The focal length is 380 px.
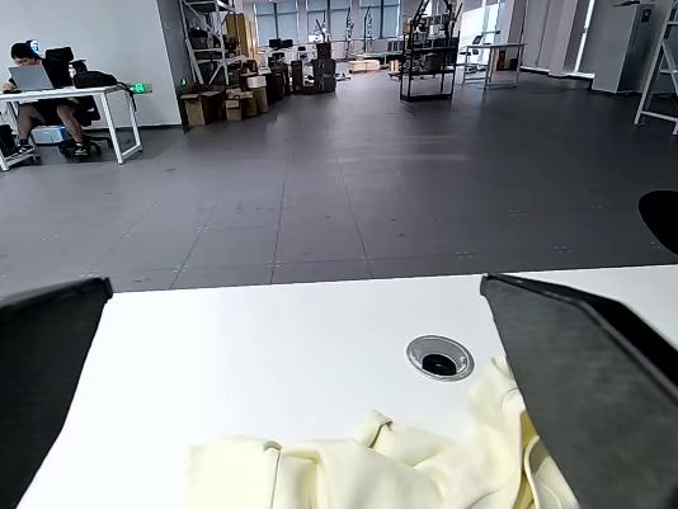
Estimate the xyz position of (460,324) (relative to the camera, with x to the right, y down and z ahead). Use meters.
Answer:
(0.135, 0.078, 0.428)

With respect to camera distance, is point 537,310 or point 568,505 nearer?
point 537,310

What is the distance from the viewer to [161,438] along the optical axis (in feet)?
0.987

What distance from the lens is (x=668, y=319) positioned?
0.424 metres

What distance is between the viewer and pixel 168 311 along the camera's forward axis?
0.470m

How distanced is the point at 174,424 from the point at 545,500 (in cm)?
28.3

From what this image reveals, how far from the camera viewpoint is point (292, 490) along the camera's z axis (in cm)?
25.8

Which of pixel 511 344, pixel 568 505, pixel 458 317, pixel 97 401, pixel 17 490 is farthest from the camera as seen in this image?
pixel 458 317

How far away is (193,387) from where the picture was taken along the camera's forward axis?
1.156 ft

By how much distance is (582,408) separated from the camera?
0.061 metres

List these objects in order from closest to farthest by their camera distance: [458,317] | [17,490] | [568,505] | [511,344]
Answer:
[17,490]
[511,344]
[568,505]
[458,317]

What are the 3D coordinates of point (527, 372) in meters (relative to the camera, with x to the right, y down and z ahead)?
(0.038, 0.024, 0.077)

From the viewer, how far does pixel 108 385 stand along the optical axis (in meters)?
0.357

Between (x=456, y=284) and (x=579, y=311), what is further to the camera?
(x=456, y=284)

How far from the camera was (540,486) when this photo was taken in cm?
25.4

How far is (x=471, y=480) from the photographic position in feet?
0.854

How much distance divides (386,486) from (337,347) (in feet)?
0.520

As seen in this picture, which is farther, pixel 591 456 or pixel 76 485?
pixel 76 485

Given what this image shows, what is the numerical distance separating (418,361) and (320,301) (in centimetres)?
15.2

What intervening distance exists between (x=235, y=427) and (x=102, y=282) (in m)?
0.258

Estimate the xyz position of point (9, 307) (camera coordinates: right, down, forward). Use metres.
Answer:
(-0.054, 0.009, 0.061)

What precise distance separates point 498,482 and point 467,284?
0.281 m

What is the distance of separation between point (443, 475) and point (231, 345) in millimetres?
244
